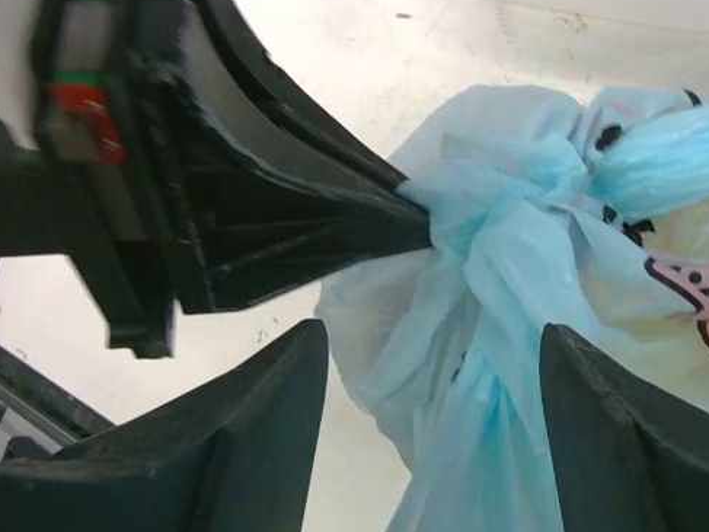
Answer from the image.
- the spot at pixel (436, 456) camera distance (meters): 0.175
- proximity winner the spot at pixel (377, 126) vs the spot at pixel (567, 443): spot at pixel (567, 443)
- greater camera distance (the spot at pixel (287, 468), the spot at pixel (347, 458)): spot at pixel (347, 458)
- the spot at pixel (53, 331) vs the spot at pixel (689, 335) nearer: spot at pixel (689, 335)
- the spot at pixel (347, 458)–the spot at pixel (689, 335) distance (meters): 0.240
